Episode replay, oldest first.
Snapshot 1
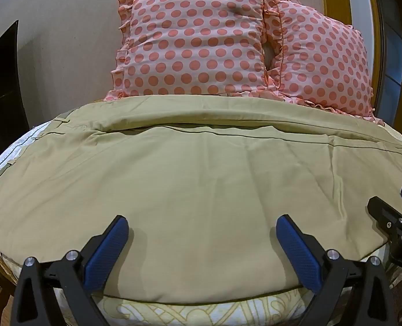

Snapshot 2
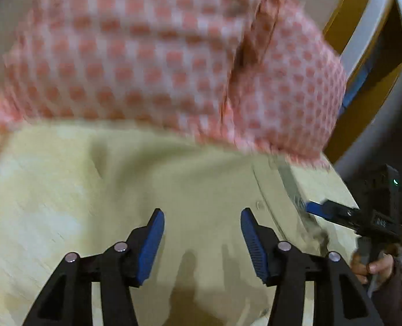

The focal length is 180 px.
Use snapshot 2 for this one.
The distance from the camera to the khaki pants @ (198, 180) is 233 mm.
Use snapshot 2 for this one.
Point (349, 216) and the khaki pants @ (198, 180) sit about 246 mm from each other.
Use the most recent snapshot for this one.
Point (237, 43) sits 281 mm from the camera.
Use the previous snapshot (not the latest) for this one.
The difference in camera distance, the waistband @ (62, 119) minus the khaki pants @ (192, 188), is 186 mm.
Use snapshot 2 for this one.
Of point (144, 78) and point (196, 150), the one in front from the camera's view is point (144, 78).
